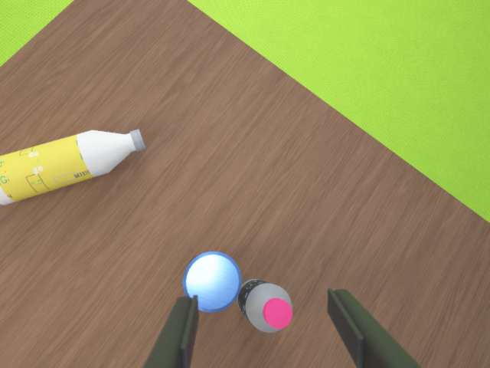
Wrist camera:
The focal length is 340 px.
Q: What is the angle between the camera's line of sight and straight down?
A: Around 15°
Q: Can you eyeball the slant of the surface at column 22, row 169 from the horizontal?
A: Around 8°
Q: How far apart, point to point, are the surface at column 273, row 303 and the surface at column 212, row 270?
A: Around 0.076 m
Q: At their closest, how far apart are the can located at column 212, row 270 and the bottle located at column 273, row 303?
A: Around 0.017 m
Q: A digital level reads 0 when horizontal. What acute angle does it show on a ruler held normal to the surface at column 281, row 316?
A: Around 90°
